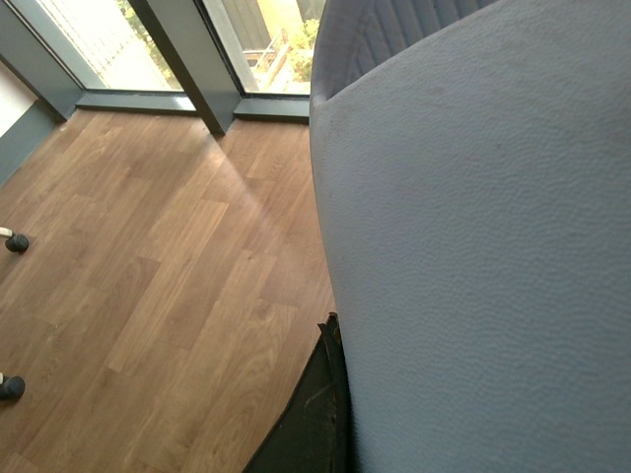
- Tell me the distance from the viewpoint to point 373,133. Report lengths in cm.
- 7.1 centimetres
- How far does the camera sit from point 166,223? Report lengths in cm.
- 114.3 centimetres
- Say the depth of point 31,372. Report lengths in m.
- 0.979 metres
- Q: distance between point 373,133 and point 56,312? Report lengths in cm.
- 124.0 centimetres
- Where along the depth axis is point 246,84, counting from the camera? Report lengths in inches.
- 51.5 inches
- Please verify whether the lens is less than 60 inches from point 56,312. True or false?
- true
